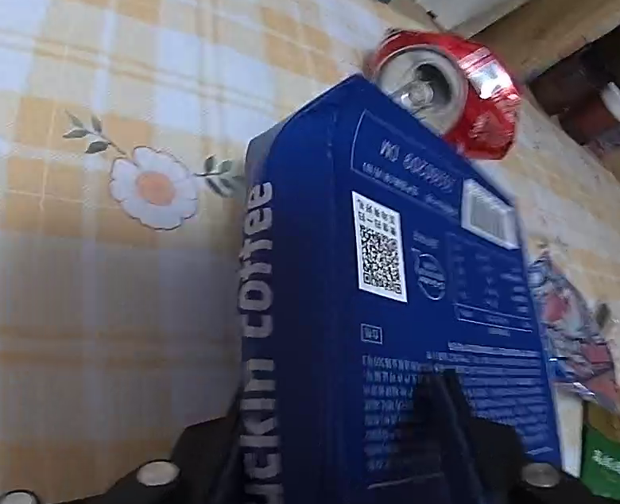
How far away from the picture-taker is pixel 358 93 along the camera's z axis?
0.120m

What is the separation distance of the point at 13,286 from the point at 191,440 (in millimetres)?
64

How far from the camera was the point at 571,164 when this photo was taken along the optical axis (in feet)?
1.708

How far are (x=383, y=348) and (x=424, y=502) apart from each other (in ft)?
0.115

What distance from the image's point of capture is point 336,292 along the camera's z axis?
0.095 m

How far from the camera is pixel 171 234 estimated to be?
0.147 metres

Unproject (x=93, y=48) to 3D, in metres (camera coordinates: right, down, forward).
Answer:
(-0.080, -0.074, 0.156)

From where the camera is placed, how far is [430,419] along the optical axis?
0.332 ft

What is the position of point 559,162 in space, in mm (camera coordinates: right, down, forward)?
(274, -100, 484)

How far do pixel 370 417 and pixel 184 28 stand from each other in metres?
0.177

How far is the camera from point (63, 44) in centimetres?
14.8

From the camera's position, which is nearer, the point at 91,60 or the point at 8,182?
the point at 8,182

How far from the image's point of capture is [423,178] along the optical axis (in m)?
0.139

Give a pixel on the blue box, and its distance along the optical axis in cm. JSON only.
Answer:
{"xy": [390, 332], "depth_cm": 10.4}

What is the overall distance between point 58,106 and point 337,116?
3.66 inches

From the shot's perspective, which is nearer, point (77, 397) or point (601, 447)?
point (77, 397)

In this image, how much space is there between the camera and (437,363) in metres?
0.113

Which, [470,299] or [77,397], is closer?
[77,397]
